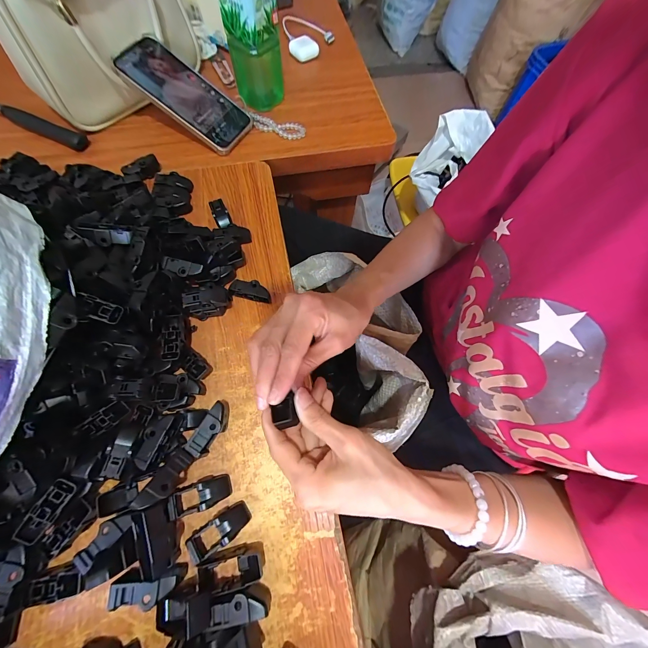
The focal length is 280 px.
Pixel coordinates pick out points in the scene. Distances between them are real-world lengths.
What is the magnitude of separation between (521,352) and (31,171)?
0.58 m

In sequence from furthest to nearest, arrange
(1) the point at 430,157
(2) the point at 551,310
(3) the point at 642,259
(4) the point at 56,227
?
(1) the point at 430,157
(4) the point at 56,227
(2) the point at 551,310
(3) the point at 642,259

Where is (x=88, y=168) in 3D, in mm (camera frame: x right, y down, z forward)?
(-302, -199, 360)

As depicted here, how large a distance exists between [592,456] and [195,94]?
576 mm

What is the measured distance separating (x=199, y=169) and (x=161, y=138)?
0.09 meters

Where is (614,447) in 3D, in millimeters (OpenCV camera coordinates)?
(180, 77, 174)

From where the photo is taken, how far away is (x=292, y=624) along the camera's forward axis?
0.746ft

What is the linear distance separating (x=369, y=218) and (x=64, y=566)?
101.4 centimetres

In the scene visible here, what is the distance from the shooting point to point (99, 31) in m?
0.35

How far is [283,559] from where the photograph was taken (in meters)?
0.24

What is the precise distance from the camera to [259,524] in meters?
0.25

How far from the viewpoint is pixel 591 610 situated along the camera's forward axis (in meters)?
0.33

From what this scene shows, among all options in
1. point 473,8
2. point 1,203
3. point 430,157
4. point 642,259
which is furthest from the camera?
point 473,8

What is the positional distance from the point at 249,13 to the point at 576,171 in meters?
0.39

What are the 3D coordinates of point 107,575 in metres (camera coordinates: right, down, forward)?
(-0.151, 0.176, 0.196)

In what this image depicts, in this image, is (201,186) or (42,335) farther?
(201,186)

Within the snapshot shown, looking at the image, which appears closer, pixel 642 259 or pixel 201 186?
pixel 642 259

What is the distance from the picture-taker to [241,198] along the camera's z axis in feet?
1.24

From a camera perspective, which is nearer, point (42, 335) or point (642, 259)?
point (642, 259)

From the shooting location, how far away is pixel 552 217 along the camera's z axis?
199 mm

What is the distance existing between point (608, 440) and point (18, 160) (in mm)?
670

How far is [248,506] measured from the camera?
0.26 metres

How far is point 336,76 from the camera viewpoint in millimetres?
474
